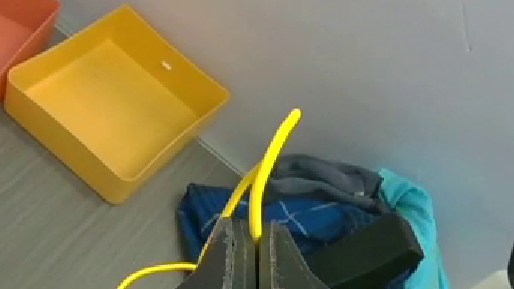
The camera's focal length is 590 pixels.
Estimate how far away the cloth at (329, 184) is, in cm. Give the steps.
True size ≈ 4.2 cm
Opposite edges: (327, 200), (332, 163)
Size in the image = √((332 − 327)² + (200 − 163)²) = 37 px
Depth = focal length × true size / size in the image = 590 × 4.2 / 37 = 67.0 cm
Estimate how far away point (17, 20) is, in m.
0.738
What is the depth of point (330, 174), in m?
0.664
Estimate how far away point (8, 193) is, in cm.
61.9
